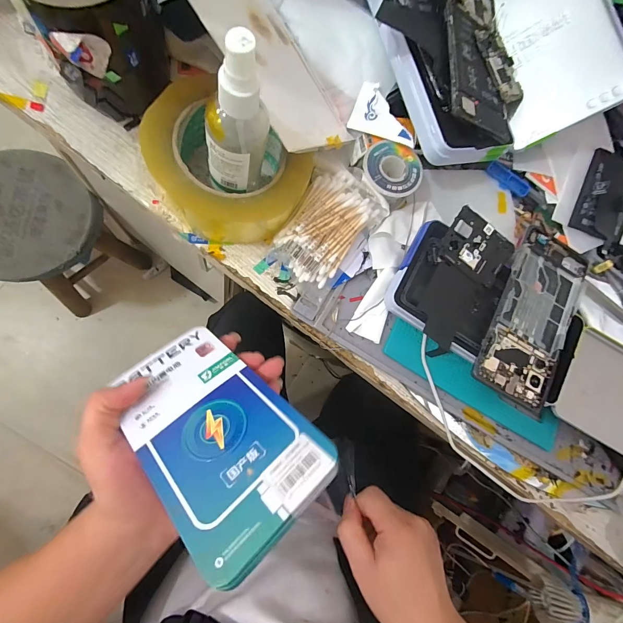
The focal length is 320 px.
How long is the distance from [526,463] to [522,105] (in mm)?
352

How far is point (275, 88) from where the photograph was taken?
237 millimetres

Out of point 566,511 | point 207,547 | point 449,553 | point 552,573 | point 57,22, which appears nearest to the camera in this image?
point 207,547

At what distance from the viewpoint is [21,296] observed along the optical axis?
0.838 m

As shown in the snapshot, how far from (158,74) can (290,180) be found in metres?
0.137

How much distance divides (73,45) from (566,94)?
0.398 meters

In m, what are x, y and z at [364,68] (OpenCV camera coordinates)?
(0.048, -0.221, 0.294)

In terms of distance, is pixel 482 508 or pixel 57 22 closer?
pixel 57 22

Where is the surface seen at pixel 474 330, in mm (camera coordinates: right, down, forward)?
(149, 17, 296)

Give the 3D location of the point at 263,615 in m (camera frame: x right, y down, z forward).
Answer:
(-0.038, 0.240, 0.256)

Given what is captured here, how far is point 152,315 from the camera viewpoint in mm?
966

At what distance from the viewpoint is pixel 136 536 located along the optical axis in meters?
0.218

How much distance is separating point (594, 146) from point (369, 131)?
0.253m

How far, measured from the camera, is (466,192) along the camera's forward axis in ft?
1.113

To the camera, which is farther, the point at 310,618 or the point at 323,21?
the point at 323,21

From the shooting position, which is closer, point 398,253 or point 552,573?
point 398,253

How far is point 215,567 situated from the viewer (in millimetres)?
159

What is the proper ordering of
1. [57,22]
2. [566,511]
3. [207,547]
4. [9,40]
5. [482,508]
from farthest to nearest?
[482,508]
[566,511]
[9,40]
[57,22]
[207,547]

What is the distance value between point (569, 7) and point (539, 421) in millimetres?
383

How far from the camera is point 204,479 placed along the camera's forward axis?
190 mm

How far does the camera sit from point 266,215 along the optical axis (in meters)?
0.248

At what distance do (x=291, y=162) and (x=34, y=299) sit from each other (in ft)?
3.048

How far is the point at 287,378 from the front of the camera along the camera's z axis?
1.000m
